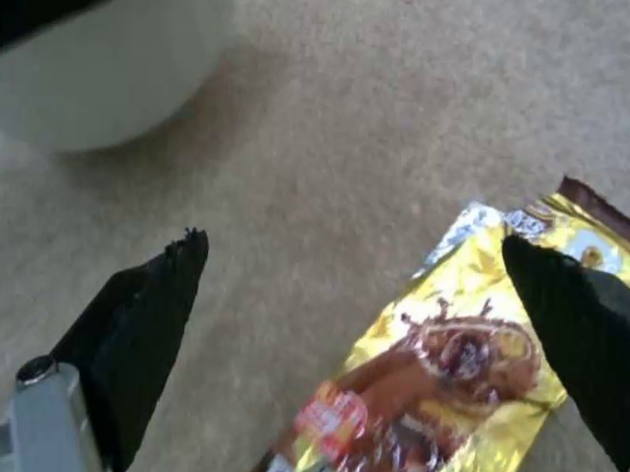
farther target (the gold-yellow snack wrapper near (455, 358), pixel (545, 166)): pixel (545, 166)
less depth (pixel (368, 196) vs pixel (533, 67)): pixel (368, 196)
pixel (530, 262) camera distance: 0.11 meters
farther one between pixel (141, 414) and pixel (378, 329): pixel (378, 329)
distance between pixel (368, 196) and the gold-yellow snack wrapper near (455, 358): 0.09 meters
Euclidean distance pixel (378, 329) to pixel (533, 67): 0.22 meters
